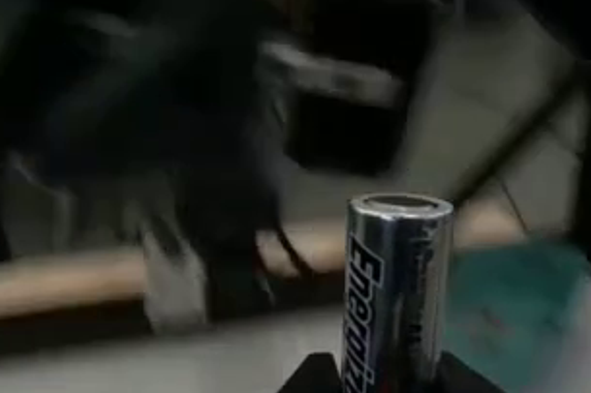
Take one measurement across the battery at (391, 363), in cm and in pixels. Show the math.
Real span ≈ 1.3 cm
Edge pixels: (342, 360), (437, 366)
Span in the image = √((437 − 342)² + (366 − 360)²) = 95 px
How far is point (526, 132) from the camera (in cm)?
61.7
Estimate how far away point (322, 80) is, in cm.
19.6
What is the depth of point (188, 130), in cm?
17.4
